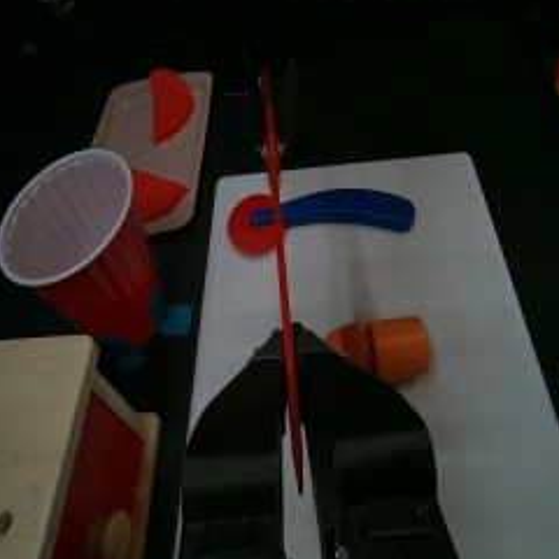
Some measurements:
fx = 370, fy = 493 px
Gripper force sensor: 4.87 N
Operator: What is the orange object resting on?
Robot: The white board
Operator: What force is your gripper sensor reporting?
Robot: My gripper force sensor reads 4.87 N.
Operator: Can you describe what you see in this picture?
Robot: My black gripper holds a thin red object over a white board with a blue-handled red wheel cutter and an orange piece on it, beside a red cup, a tray with red pieces and a wooden box with a red front.
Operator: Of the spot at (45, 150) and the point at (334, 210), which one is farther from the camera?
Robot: The spot at (45, 150), I'd say.
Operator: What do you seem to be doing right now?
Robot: Holding a thin red object over a white board
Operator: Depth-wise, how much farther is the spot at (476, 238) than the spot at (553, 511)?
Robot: 87 mm behind.
